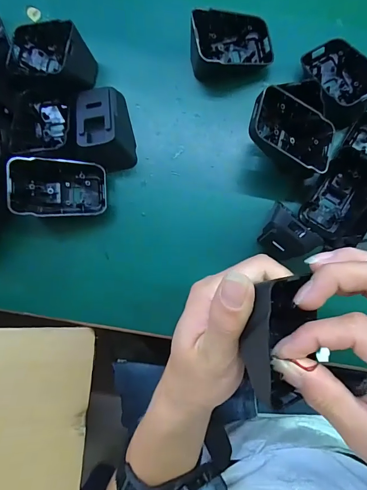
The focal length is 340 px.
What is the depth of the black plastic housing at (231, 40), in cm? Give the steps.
Endpoints: (190, 45), (272, 45)
True size ≈ 6.8 cm
Size in pixels = 272 - 190 = 82 px
Depth = focal length × true size / size in pixels = 340 × 6.8 / 82 = 28.2 cm
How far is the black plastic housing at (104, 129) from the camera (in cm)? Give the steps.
Endpoints: (108, 87), (108, 171)
True size ≈ 7.0 cm
Size in pixels = 171 - 87 = 84 px
Depth = focal length × true size / size in pixels = 340 × 7.0 / 84 = 28.3 cm
